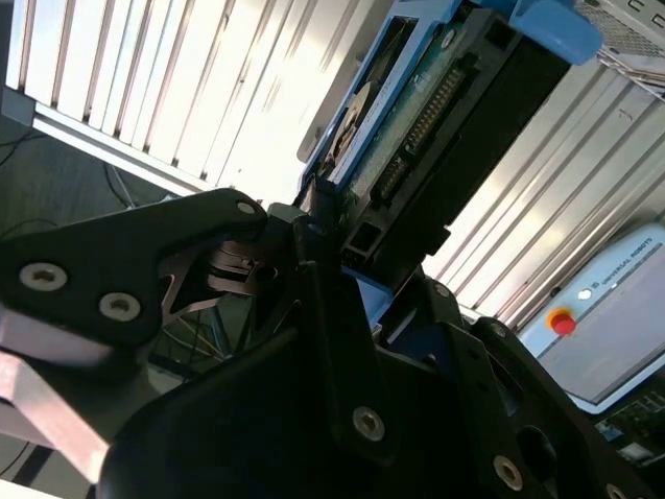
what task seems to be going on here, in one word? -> disassembly
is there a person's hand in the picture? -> no, none in view
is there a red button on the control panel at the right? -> yes, there is
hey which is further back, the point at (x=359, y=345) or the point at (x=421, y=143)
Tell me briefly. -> The point at (x=421, y=143), by depth.
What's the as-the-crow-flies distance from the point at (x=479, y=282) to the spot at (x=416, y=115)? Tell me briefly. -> Straight line: 543 mm.
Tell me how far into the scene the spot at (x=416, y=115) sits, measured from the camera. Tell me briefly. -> Somewhere near 110 mm.
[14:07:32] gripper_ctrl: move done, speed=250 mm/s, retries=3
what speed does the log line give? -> 250 mm/s
